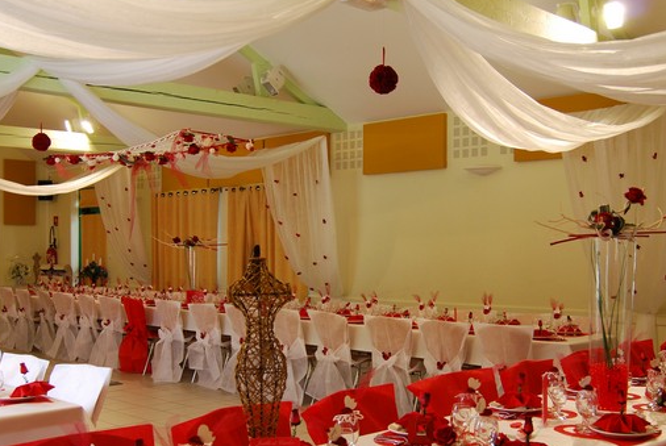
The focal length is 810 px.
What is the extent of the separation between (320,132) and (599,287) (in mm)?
7444

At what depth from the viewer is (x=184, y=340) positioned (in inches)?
364

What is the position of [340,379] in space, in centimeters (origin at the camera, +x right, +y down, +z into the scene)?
(7, 144, 731)

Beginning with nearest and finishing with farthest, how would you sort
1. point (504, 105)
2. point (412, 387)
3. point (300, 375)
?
point (412, 387)
point (504, 105)
point (300, 375)

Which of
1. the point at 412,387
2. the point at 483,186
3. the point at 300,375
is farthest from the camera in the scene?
the point at 483,186

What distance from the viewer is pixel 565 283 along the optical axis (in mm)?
8302

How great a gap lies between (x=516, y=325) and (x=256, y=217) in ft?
19.9

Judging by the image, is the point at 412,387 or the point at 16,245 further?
the point at 16,245

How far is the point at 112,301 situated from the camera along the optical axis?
9.73 metres

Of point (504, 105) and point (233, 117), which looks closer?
point (504, 105)

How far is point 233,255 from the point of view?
12408 mm

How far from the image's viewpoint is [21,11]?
2.88 m

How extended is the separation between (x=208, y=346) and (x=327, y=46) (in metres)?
3.66

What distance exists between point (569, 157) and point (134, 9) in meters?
5.37

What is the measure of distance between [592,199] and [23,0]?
5.89m

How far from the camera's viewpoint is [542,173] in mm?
8552

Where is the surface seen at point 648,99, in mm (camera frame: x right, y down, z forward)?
(1637, -640, 4206)

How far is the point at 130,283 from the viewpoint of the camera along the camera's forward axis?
13.5 meters

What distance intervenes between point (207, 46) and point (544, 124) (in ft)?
7.75

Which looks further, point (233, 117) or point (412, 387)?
point (233, 117)

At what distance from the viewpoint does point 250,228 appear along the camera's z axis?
12.2m

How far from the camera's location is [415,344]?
6.86m

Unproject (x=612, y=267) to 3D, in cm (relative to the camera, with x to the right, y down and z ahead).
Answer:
(177, 28, 506)
